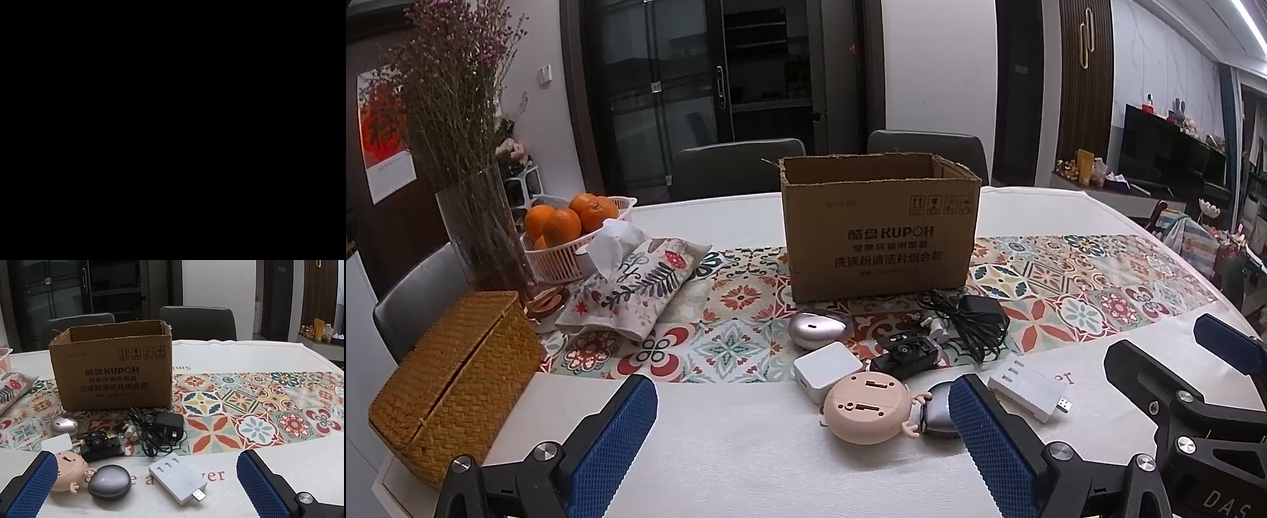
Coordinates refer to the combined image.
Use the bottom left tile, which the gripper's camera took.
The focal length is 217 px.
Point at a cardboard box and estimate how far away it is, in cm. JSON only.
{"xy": [113, 373], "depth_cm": 39.6}
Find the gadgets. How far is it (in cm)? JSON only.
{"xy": [108, 485], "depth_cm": 25.4}
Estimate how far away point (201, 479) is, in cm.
26.4
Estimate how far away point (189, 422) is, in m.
0.397
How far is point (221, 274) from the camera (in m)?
1.377
